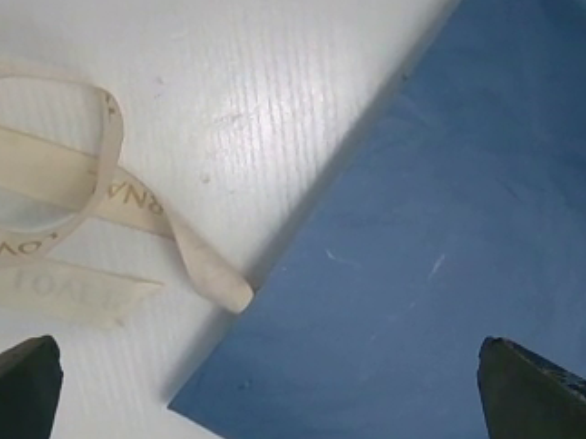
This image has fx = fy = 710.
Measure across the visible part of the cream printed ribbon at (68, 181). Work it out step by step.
Actual span ≈ 9.9 cm
Edge pixels: (42, 313), (88, 84)
Apparent span = √((88 - 42)² + (313 - 84)²) = 234 px
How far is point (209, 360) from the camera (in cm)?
32.4
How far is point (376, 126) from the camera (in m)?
0.320
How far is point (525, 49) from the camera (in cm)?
32.9
